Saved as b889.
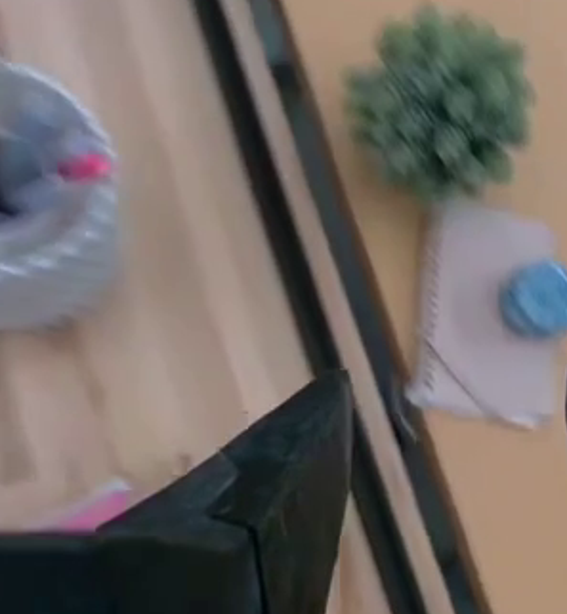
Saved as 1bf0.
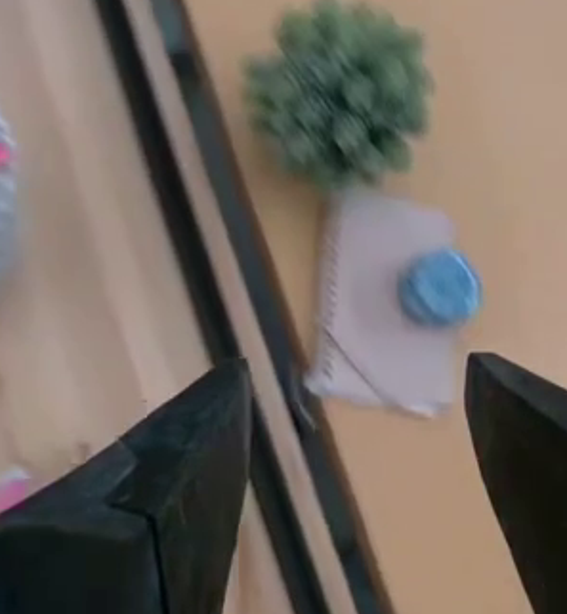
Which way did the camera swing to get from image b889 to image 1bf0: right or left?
Right.

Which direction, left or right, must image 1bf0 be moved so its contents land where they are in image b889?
Right.

